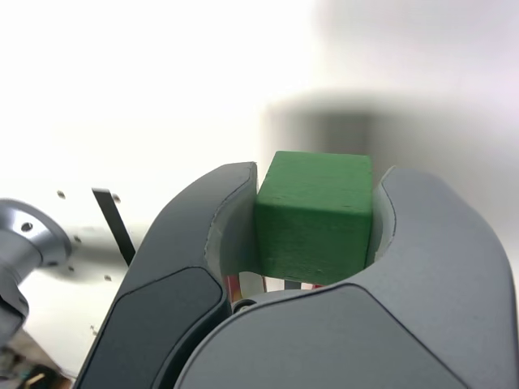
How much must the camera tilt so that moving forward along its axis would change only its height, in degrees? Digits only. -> 39
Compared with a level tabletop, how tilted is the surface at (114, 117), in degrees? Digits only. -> 0
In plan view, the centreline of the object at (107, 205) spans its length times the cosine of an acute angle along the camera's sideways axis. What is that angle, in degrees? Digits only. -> 85
